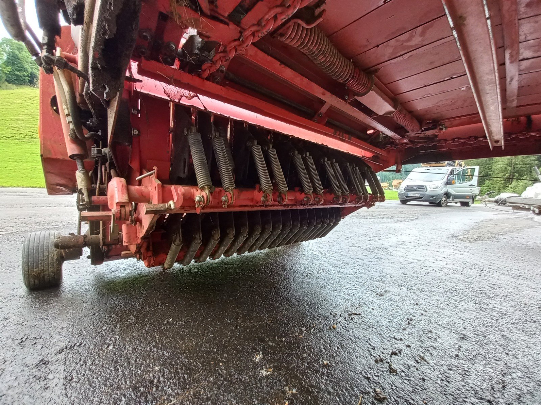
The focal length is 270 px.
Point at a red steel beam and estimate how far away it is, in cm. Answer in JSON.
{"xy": [243, 109], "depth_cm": 151.9}
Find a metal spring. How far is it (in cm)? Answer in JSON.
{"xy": [327, 56], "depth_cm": 122.3}
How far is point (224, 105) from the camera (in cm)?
144.5
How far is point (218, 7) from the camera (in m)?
0.900
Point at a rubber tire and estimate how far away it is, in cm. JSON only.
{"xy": [42, 261], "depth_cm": 190.6}
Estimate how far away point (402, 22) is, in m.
1.161
